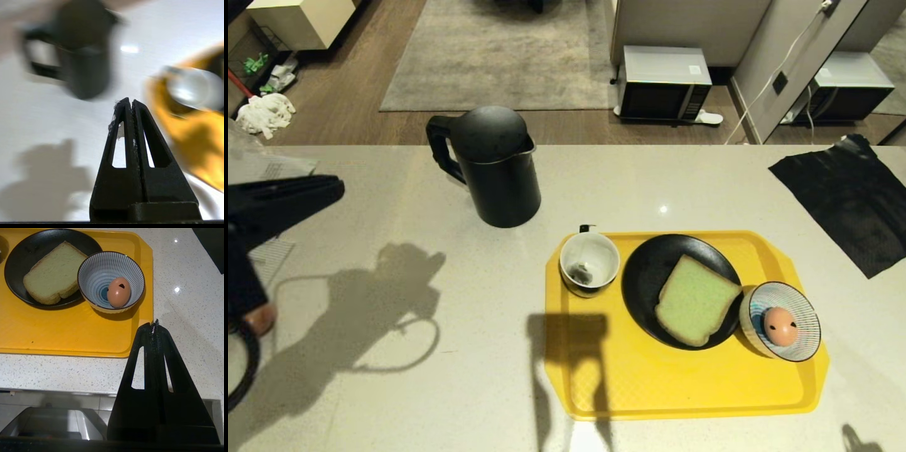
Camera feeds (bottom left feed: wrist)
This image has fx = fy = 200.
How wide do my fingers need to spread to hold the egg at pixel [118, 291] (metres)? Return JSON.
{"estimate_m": 0.04}
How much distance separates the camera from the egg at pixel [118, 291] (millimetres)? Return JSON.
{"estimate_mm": 339}
